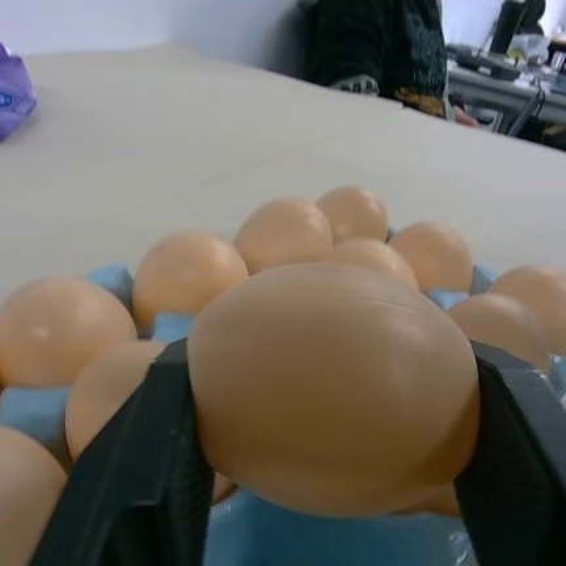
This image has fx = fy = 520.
Q: To grasp the egg at (336, 387), what opening width is needed?
A. 4.3 cm B. 9.1 cm
A: A
Q: What's the depth of the egg at (336, 387) in this frame?
A. 7.1 cm B. 4.1 cm
A: A
